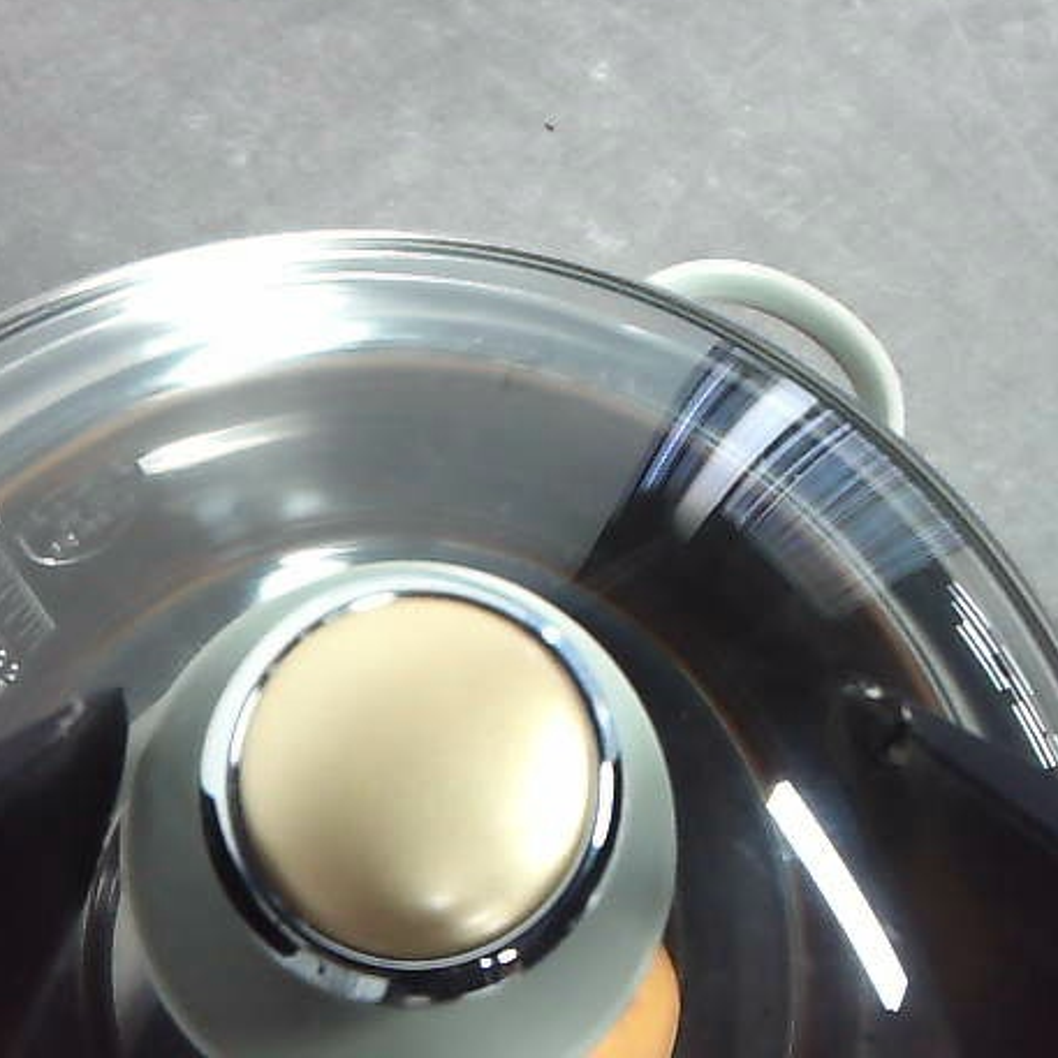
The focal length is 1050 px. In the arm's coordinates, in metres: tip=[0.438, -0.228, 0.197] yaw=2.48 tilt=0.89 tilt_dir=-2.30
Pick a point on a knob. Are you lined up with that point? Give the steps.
Knob: at (424, 792)
Going straight down, the gripper lands at: (483, 716)
Error right in the image: about -0.007 m
Error up in the image: about -0.013 m
Image right, in the arm's axes = (cos(yaw), sin(yaw)) = (cos(2.48), sin(2.48)) = (-0.789, 0.614)
Image up, in the arm's axes = (-sin(yaw), cos(yaw)) = (-0.614, -0.789)
Move = error right * image right + error up * image up = -0.007 * (-0.789, 0.614) + (-0.013) * (-0.614, -0.789) = (0.014, 0.006) m
Target = tip + move = (0.438, -0.228) + (0.014, 0.006) = (0.452, -0.222) m
Distance to move = sqrt(0.014^2 + 0.006^2) = 0.015 m
Lined up (within 0.02 m)? 0.015 < 0.02, so yes
